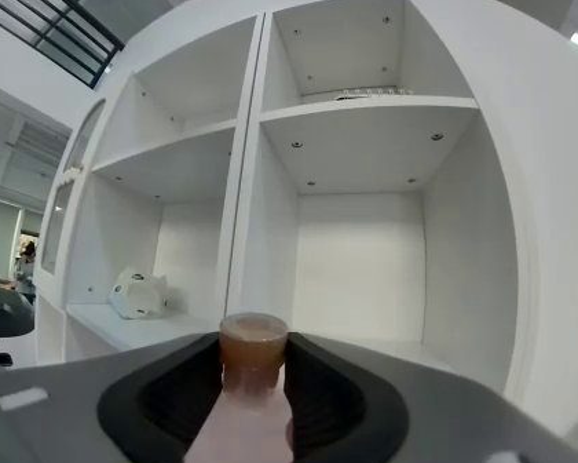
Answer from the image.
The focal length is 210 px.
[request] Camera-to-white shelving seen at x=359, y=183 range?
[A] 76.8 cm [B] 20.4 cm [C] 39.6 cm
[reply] [C] 39.6 cm
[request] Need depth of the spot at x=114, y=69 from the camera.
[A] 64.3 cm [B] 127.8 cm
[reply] [B] 127.8 cm
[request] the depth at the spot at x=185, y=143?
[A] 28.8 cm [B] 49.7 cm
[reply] [A] 28.8 cm
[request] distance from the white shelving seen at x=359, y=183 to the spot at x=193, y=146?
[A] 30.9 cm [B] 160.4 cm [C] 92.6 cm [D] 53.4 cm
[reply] [A] 30.9 cm
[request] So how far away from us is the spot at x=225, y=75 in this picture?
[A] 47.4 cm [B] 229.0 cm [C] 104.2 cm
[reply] [A] 47.4 cm
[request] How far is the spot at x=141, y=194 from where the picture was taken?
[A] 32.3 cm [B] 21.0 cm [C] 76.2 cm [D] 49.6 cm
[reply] [D] 49.6 cm
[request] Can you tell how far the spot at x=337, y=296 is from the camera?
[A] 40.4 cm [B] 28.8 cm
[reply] [A] 40.4 cm
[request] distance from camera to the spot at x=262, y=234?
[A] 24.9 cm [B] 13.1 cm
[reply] [A] 24.9 cm
